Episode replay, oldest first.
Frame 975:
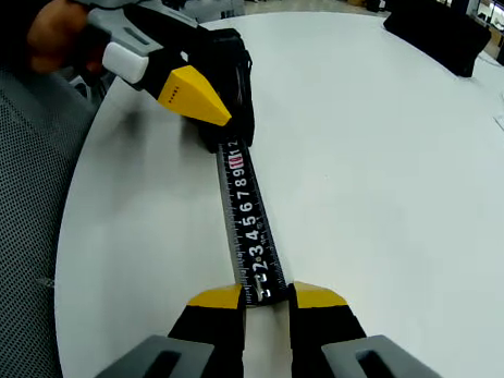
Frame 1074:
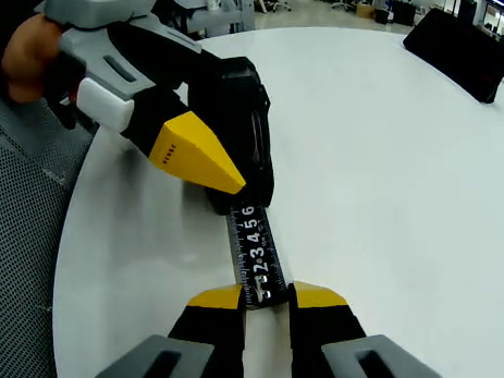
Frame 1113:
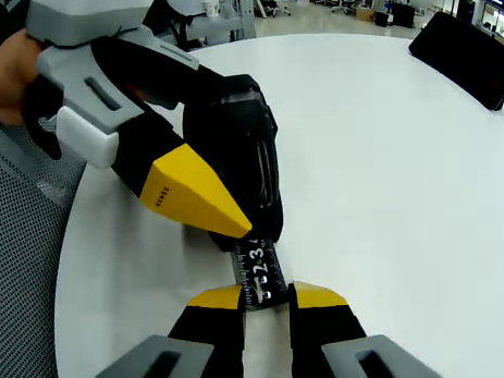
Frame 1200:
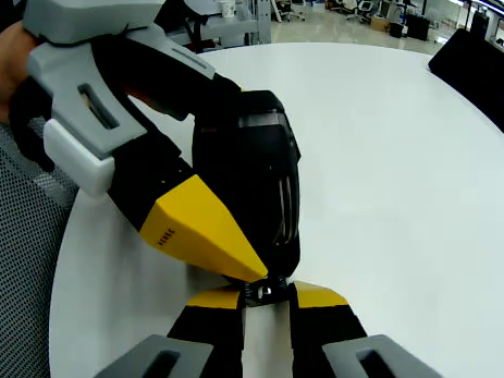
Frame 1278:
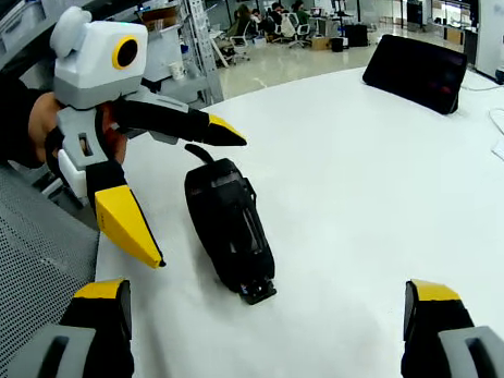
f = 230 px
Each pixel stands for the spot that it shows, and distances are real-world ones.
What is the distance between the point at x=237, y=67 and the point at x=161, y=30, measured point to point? ~326.2 centimeters
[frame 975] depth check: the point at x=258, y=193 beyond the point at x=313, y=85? No
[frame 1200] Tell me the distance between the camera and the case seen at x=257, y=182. ~8.4 centimeters
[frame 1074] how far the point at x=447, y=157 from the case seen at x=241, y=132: ~20.7 centimeters
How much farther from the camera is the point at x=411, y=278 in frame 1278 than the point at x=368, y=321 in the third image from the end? 4.3 centimeters
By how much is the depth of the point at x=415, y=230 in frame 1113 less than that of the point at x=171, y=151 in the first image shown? 6.2 centimeters
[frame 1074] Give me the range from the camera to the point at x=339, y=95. ~23.5 centimeters
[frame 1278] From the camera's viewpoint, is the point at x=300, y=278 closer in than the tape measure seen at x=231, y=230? No
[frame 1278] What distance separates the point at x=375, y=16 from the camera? ~375.2 centimeters
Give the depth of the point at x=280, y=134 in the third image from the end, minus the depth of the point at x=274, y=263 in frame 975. 8.3 centimeters
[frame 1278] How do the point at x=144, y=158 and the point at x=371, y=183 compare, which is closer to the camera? The point at x=371, y=183
